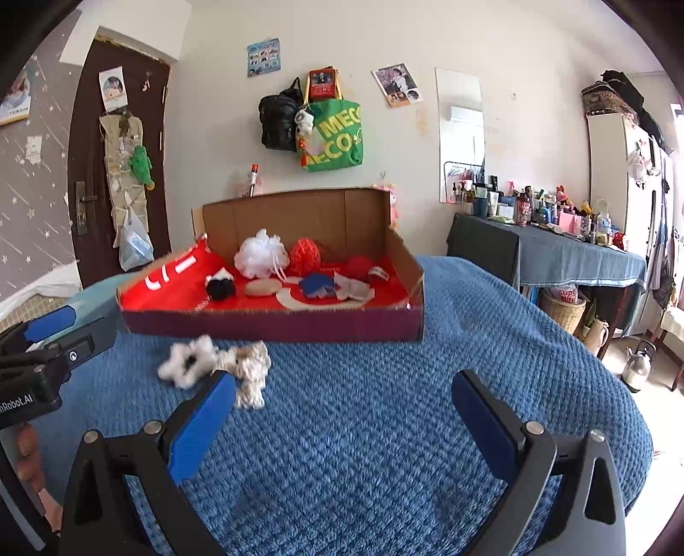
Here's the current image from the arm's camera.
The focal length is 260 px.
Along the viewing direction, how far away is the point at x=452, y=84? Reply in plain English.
The point at x=452, y=84 sits 107.4 centimeters from the camera.

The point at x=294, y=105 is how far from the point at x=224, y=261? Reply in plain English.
Measured point to point, the point at x=224, y=261 and the point at x=294, y=105 are 103.6 centimeters apart.

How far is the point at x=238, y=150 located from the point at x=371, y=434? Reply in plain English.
The 3D distance between the point at x=238, y=150 and the point at x=371, y=434 comes to 161.0 centimeters.

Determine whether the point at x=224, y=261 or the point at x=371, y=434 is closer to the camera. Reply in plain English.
Of the point at x=224, y=261 and the point at x=371, y=434, the shallower in depth is the point at x=371, y=434.

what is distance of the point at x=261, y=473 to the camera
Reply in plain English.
In camera coordinates, the point at x=261, y=473 has a depth of 12.4 centimeters.

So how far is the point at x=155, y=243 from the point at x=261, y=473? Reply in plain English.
Going straight from the point at x=155, y=243 to the point at x=261, y=473 covers 173.4 centimeters.

